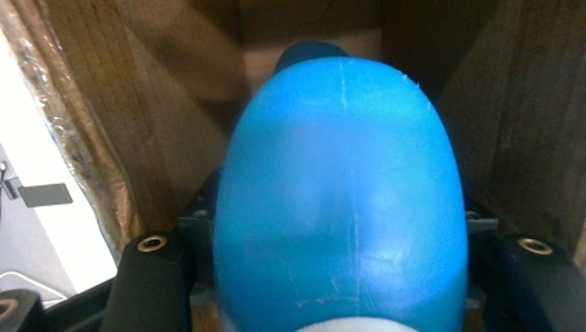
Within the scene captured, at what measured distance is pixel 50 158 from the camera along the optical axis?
264 mm

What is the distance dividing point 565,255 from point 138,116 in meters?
0.104

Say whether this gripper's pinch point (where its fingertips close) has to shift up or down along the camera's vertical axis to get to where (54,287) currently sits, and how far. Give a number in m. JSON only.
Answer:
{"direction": "down", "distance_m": 0.130}

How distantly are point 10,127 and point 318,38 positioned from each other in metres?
0.270

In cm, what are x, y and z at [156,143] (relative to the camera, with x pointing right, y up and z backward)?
(-3.9, 0.7, -8.6)

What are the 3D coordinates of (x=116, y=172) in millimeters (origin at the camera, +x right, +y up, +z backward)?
(-41, -1, -69)

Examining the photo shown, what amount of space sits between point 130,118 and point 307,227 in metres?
0.051

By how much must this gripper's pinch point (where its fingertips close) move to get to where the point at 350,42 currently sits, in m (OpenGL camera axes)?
(0.028, 0.089, -0.083)

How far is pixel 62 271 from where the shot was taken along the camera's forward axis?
329 mm

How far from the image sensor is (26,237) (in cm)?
31.6

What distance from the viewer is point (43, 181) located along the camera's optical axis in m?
0.274

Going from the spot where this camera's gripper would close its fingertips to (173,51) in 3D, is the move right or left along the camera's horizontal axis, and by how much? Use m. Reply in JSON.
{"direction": "left", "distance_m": 0.050}

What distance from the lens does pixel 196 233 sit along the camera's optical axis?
0.077m

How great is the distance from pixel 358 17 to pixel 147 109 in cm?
15.7

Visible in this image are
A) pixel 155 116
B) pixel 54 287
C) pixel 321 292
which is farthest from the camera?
pixel 54 287

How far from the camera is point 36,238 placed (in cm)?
31.6

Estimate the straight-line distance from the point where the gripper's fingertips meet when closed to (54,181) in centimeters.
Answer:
27.9

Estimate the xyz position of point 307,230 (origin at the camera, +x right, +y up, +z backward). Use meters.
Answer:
(0.003, -0.013, -0.064)

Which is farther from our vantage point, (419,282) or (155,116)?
(155,116)

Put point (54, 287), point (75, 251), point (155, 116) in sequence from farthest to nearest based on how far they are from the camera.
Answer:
point (54, 287), point (75, 251), point (155, 116)

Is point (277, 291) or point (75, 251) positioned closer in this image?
point (277, 291)

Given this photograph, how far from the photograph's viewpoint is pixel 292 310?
62mm

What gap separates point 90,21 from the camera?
2.46 inches

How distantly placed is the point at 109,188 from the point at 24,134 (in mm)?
270

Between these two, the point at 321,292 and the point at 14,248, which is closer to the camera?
the point at 321,292

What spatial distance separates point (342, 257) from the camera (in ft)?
0.203

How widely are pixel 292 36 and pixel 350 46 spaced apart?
0.127 feet
